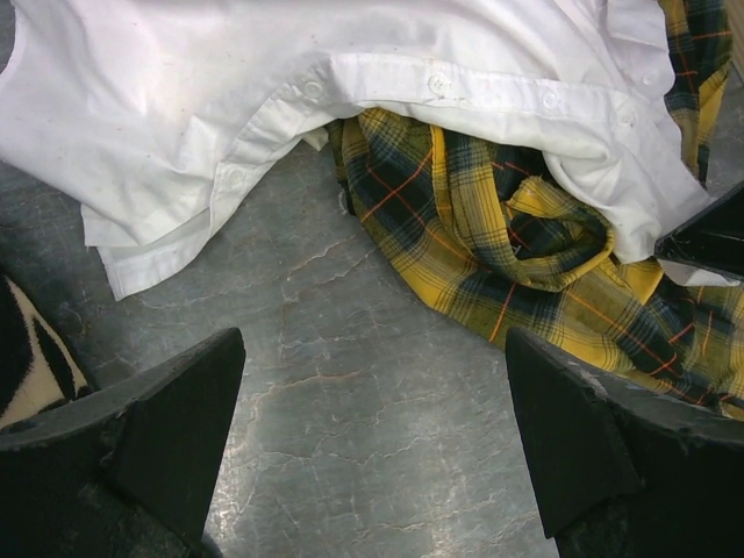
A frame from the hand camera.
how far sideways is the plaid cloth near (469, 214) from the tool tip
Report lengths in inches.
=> 2.5 in to the right to line up with the plaid cloth near (469, 214).
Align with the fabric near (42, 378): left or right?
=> left
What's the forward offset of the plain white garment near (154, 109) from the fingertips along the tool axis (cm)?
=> 20.6 cm.
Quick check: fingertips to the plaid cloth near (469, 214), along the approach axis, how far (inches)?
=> Roughly 5.8 in ahead of the tips.
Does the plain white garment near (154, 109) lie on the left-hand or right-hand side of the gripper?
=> Left, I think.
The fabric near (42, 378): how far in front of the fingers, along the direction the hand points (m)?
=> Something like 0.032 m.
